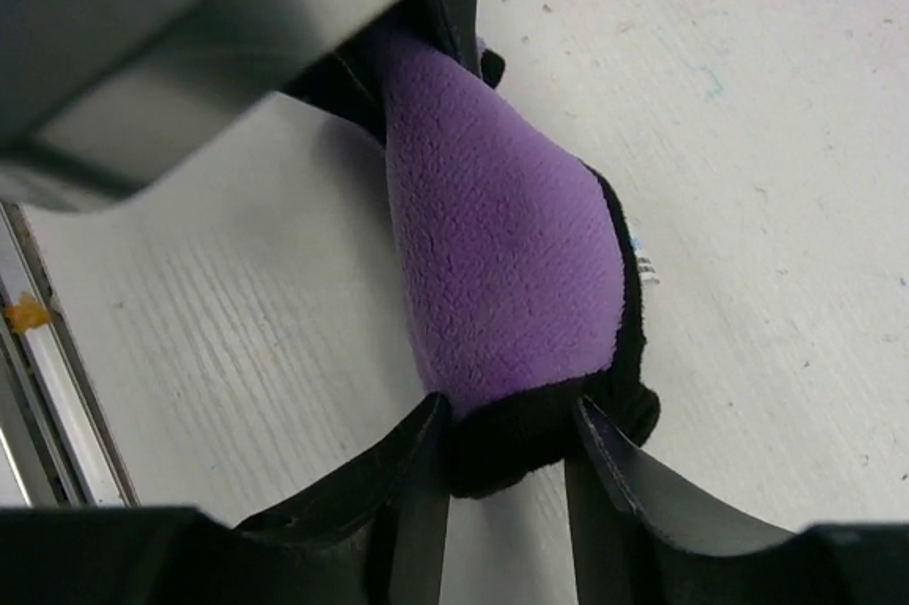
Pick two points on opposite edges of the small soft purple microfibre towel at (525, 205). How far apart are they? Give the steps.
Real span ≈ 4.9 cm
Opposite edges: (394, 226), (604, 193)
Apparent span = √((604 - 394)² + (226 - 193)²) = 213 px
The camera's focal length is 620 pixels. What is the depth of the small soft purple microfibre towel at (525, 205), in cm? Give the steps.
Depth = focal length · real span / apparent span = 620 · 4.9 / 213 = 14.3 cm
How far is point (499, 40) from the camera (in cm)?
21.9
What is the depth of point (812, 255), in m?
0.210
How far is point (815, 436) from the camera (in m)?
0.195
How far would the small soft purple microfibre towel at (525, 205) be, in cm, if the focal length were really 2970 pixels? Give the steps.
Depth = focal length · real span / apparent span = 2970 · 4.9 / 213 = 68.3 cm
